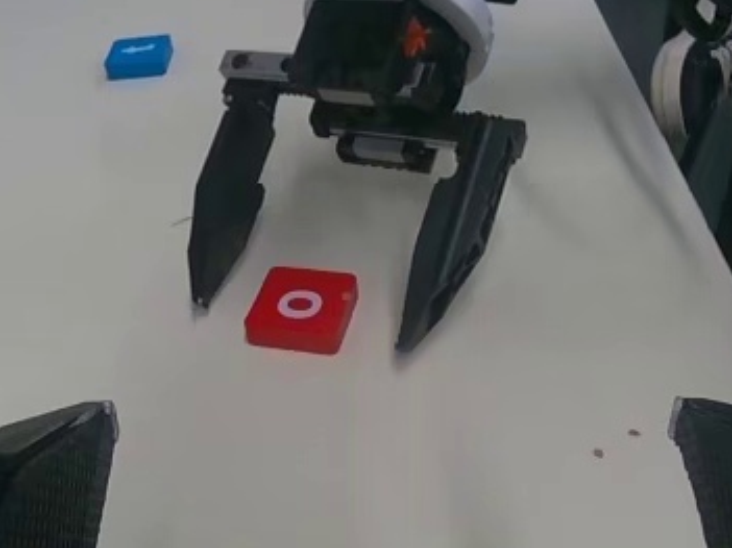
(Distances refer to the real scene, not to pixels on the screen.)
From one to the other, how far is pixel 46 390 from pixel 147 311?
4.3 cm

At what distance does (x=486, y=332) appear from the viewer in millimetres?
257

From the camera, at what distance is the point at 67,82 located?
0.438m

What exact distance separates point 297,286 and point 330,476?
0.244ft

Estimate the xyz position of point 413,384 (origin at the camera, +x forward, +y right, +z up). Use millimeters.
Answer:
(242, 14, -33)

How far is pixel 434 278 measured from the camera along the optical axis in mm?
248

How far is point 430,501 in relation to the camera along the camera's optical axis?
211 mm

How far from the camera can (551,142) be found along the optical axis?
0.342 meters

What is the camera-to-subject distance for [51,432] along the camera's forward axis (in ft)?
0.276

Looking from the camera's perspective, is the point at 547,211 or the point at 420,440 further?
the point at 547,211

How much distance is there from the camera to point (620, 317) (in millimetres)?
258

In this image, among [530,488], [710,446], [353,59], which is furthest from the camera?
[353,59]

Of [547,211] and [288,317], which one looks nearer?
[288,317]

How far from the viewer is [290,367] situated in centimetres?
25.2

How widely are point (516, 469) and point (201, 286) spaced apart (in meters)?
0.121

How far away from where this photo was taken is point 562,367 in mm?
243

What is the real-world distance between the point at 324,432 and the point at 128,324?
8.6cm

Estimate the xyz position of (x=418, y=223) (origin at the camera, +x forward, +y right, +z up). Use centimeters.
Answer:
(30.4, 1.9, 1.8)

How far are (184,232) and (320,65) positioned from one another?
0.303ft

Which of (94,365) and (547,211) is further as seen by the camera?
(547,211)

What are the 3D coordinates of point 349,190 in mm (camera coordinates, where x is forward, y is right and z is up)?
(324, -7, 32)

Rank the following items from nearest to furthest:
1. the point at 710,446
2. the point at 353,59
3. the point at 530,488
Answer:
the point at 710,446
the point at 530,488
the point at 353,59

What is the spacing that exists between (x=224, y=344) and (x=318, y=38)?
9.9 centimetres
